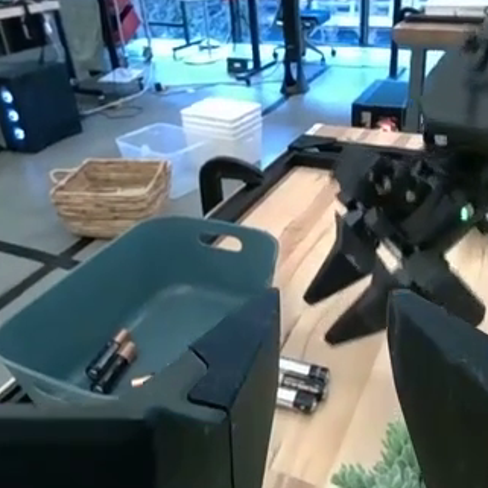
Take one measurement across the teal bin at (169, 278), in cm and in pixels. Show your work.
Real size ≈ 21.2 cm
Edge pixels: (26, 391), (239, 226)
Apparent size = √((239 − 26)² + (391 − 226)²) = 269 px
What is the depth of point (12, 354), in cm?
34.2
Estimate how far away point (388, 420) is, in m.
0.356
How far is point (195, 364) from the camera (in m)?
0.071
